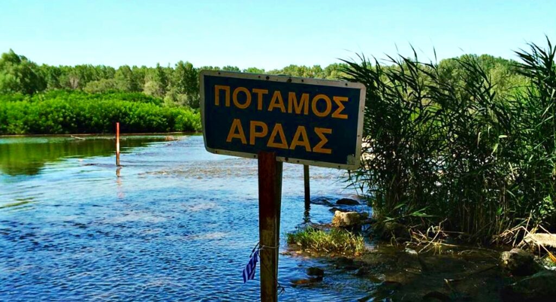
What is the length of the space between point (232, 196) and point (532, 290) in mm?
9990

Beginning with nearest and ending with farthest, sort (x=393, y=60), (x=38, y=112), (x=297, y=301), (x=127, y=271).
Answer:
(x=297, y=301), (x=127, y=271), (x=393, y=60), (x=38, y=112)

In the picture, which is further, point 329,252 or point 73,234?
point 73,234

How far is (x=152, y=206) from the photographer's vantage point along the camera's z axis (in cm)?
1404

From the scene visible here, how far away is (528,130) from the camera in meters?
9.25

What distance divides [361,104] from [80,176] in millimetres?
18601

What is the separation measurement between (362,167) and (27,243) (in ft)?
20.8

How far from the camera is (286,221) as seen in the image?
1207 centimetres

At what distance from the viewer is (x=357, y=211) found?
13.4 metres

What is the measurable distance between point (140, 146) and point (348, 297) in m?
34.9

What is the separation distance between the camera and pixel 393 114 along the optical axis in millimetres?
9523

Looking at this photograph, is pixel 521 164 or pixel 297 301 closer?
pixel 297 301

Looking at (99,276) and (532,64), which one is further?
(532,64)

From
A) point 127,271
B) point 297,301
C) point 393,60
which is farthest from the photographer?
point 393,60

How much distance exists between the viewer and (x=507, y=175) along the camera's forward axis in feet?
29.5

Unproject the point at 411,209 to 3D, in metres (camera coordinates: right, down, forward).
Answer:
(2.29, 1.00, 9.35)

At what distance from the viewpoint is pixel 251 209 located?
13.6m

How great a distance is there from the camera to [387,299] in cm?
691

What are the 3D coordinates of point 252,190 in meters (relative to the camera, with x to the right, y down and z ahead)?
(-0.80, 1.24, 16.86)

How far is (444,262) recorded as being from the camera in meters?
8.30

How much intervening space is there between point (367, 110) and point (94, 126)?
5555 centimetres

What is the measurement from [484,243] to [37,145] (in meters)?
36.9

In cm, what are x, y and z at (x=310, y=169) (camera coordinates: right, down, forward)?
(143, 81, 2411)
